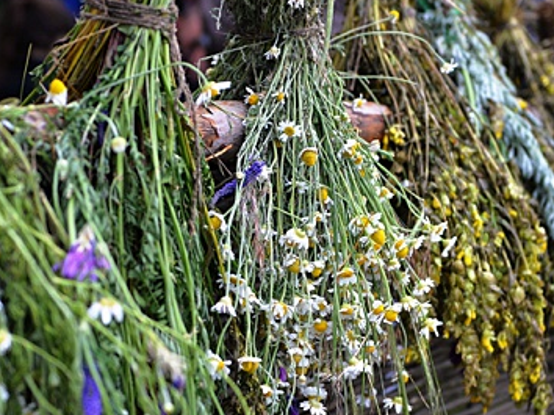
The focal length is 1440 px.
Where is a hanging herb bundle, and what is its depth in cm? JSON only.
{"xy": [448, 158], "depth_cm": 113.8}
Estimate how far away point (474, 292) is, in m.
1.102
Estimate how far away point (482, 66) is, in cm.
125.4
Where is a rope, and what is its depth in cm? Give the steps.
Location: (130, 14)
Opposite edges: (86, 5), (176, 22)
Size in pixels = sqrt((176 - 86)**2 + (22 - 5)**2) = 92 px
Physical size ~ 5.9 cm
Depth = focal length * physical size / size in pixels = 1440 * 5.9 / 92 = 92.3 cm
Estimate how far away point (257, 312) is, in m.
0.973
